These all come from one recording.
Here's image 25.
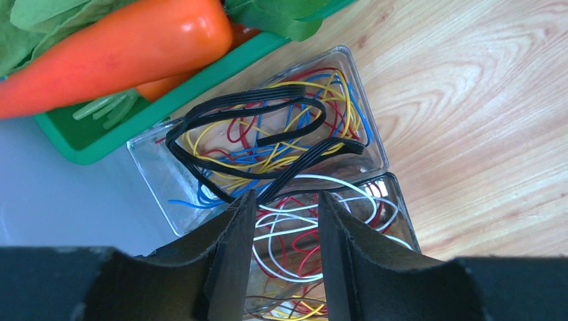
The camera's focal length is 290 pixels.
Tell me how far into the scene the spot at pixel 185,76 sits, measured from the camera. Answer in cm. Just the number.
18.8
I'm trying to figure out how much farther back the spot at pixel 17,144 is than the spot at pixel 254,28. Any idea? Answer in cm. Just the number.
2.6
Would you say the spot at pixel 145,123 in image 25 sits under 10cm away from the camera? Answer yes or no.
no
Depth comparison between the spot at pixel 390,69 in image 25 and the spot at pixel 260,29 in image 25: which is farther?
spot at pixel 390,69 in image 25
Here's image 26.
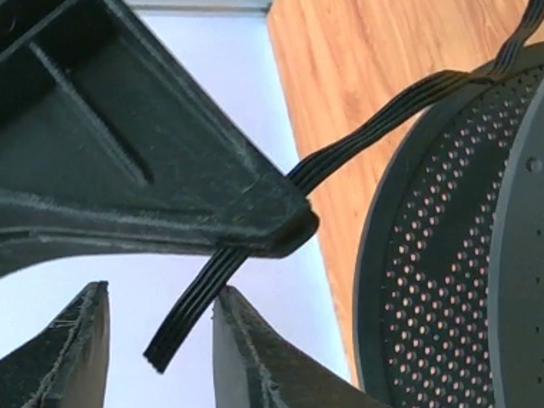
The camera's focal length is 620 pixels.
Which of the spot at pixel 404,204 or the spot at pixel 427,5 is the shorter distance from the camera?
spot at pixel 404,204
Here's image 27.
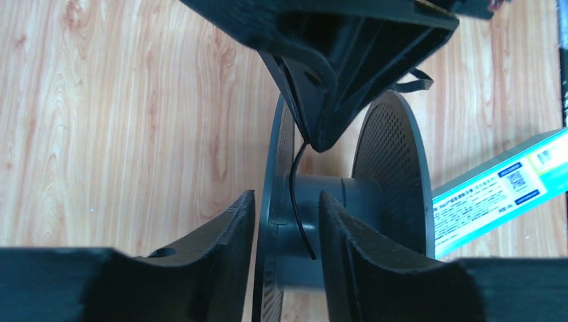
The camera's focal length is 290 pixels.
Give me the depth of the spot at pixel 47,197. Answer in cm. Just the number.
32.2
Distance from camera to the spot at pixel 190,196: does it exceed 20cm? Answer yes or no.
yes
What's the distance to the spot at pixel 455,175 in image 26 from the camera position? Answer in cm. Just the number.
20.3
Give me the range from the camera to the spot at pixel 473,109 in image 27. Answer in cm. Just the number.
30.7
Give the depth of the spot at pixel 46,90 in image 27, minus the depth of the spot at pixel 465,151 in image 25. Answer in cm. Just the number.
10.4
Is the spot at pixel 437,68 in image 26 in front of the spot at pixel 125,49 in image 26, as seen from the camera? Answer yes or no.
no
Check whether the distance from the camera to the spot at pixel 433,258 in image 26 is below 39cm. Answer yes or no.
yes
